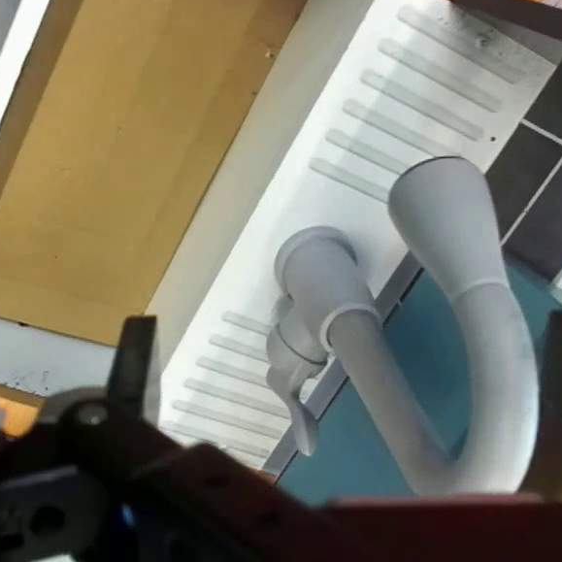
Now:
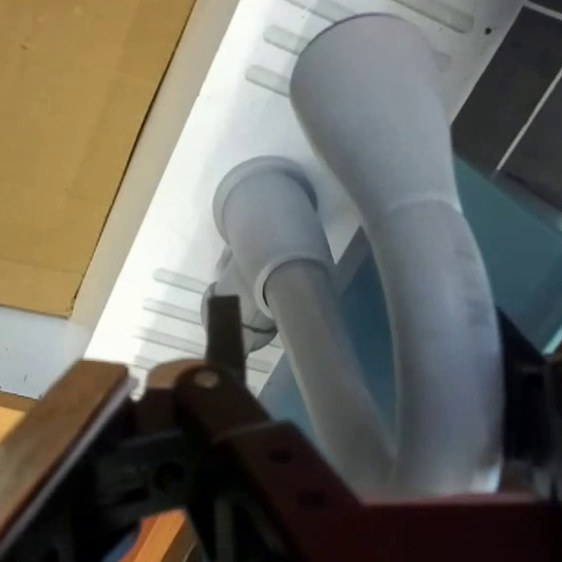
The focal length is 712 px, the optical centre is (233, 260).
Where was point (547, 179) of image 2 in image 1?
[539, 255]
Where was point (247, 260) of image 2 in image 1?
[311, 308]
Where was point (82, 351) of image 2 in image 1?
[159, 376]
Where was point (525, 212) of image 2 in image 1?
[524, 279]
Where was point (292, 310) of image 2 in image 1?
[354, 349]
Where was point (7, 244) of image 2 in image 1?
[84, 285]
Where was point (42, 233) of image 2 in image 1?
[114, 277]
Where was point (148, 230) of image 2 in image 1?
[222, 280]
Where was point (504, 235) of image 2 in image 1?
hidden
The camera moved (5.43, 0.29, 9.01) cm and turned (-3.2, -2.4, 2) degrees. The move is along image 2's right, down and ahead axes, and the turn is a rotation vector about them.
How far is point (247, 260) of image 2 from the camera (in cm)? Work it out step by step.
In image 1: (311, 308)
Lens distortion: small
Corrected for the turn = (311, 308) rotated by (3.2, 2.4, -2) degrees = (342, 265)
Shift in x = 342 - 247 = 95 px
Pixels from centre = 342 - 233 = 109 px
Depth = (focal length * move right - pixels from centre * move ahead) / shift = (712 * 5.43 - 109 * 9.01) / 95 = (3866.16 - 982.09) / 95 = 2884.07 / 95 = 30.4 cm
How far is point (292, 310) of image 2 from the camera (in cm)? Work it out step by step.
In image 1: (354, 349)
Lens distortion: small
Corrected for the turn = (354, 349) rotated by (3.2, 2.4, -2) degrees = (387, 305)
Shift in x = 387 - 292 = 95 px
Pixels from centre = 387 - 233 = 154 px
Depth = (focal length * move right - pixels from centre * move ahead) / shift = (712 * 5.43 - 154 * 9.01) / 95 = (3866.16 - 1387.54) / 95 = 2478.62 / 95 = 26.1 cm
